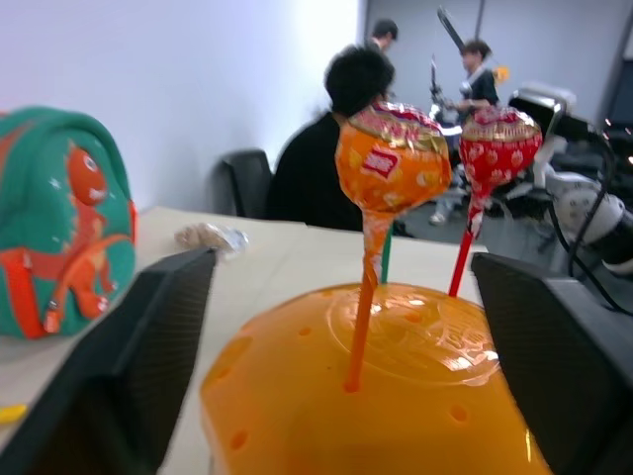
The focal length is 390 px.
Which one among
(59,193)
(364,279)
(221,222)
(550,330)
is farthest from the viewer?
(221,222)

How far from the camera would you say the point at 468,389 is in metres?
0.115

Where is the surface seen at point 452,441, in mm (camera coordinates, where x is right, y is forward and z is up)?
(37, 100, -53)

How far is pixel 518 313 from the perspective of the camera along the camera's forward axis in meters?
0.078

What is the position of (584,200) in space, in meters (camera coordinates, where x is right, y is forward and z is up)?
(0.283, 0.395, 0.039)

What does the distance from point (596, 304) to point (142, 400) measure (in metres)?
0.081

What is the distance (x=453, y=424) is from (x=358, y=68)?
1118 mm

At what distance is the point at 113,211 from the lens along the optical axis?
19.72 inches

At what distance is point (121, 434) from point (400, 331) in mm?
98

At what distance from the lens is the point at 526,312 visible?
75mm

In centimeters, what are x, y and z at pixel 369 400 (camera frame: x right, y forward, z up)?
(1.7, 11.1, -4.7)

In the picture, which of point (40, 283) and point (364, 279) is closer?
point (364, 279)

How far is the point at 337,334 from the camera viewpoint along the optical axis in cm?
13.4

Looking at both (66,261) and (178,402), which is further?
(66,261)

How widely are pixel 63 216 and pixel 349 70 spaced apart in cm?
89.5

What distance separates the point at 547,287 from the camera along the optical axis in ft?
0.231

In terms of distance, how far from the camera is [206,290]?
3.74 inches

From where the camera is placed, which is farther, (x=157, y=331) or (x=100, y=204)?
(x=100, y=204)

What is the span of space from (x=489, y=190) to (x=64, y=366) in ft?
0.492

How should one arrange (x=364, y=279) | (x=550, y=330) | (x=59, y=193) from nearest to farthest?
(x=550, y=330)
(x=364, y=279)
(x=59, y=193)

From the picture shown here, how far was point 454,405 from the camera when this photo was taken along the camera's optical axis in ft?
0.359

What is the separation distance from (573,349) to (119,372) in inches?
2.89

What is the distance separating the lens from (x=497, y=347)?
0.284 feet
